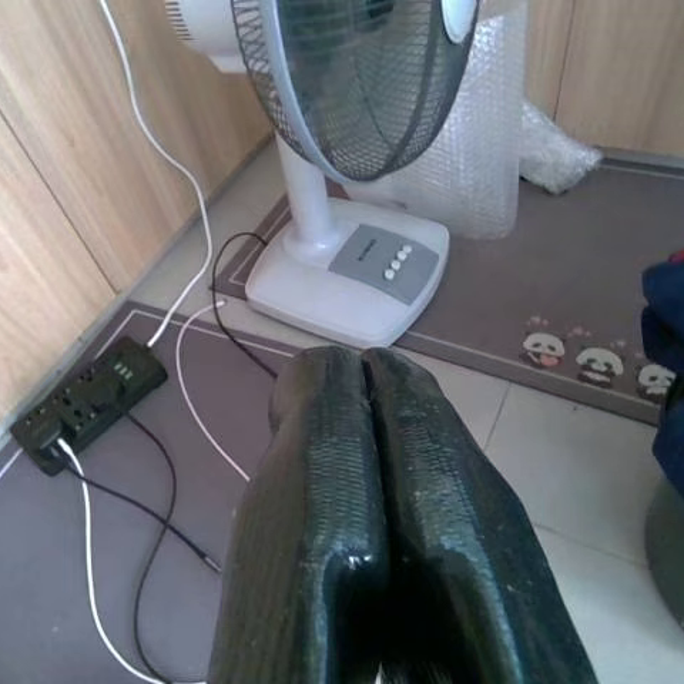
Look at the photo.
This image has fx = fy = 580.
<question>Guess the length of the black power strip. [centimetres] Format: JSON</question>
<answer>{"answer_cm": 19.5}</answer>
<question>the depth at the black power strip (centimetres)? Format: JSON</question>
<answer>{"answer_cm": 74.2}</answer>
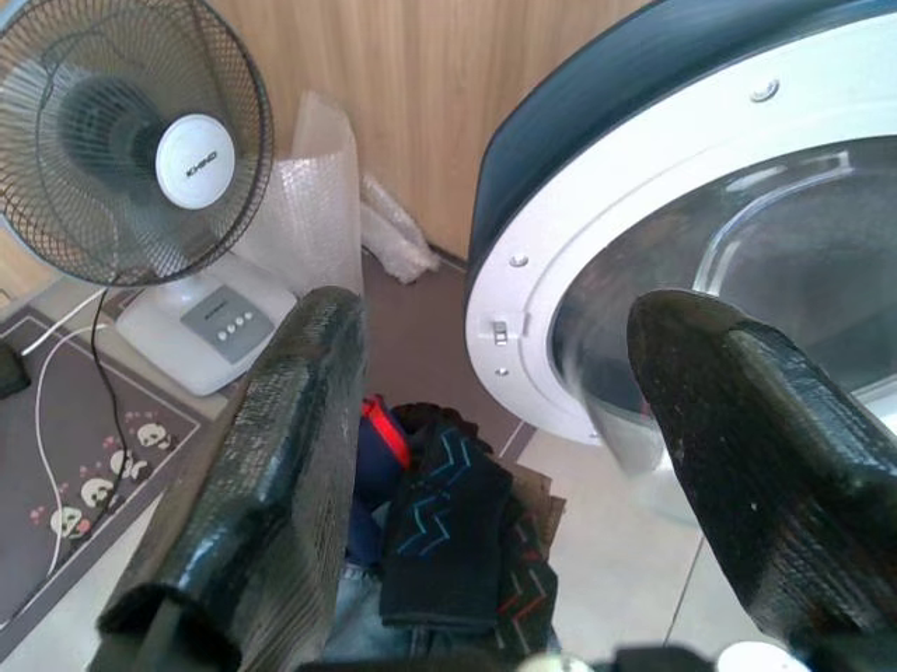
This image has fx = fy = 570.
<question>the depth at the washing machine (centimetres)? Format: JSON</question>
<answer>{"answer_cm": 29.9}</answer>
